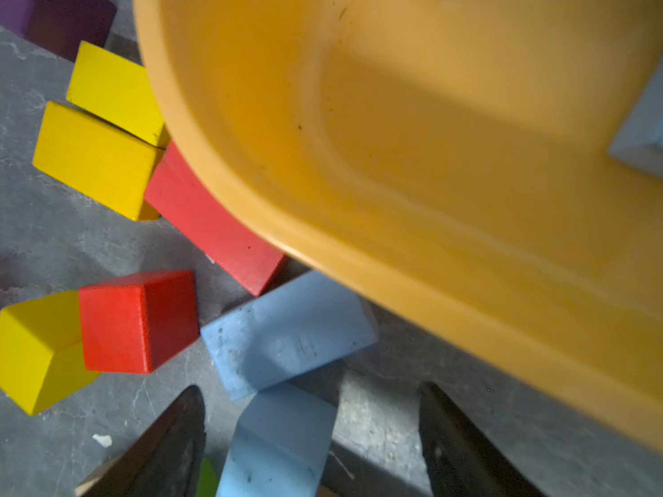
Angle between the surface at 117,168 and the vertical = 89°
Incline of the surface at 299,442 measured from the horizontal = 87°
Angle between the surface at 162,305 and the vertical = 0°
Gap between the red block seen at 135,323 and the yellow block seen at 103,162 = 2.0 centimetres
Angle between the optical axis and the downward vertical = 12°
